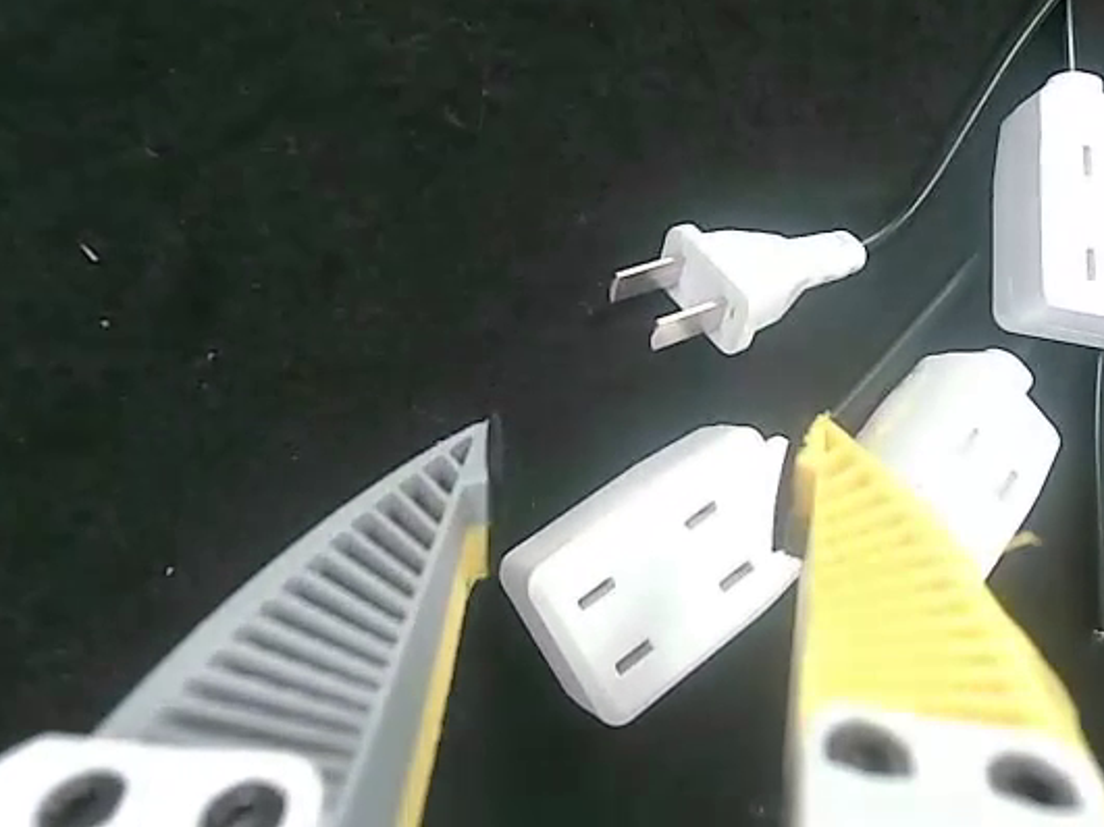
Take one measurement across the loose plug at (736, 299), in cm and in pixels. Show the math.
Real size ≈ 2.1 cm
Edges: (733, 354), (740, 232)
Apparent size = √((740 − 733)² + (354 − 232)²) = 122 px
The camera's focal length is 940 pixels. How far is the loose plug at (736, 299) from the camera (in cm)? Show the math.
Depth = focal length × real size ÷ apparent size = 940 × 2.1 ÷ 122 = 16.2 cm
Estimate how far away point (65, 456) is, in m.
0.14
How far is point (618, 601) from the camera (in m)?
0.14
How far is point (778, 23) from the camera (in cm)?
17.8
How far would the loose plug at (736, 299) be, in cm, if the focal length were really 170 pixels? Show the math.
Depth = focal length × real size ÷ apparent size = 170 × 2.1 ÷ 122 = 2.9 cm
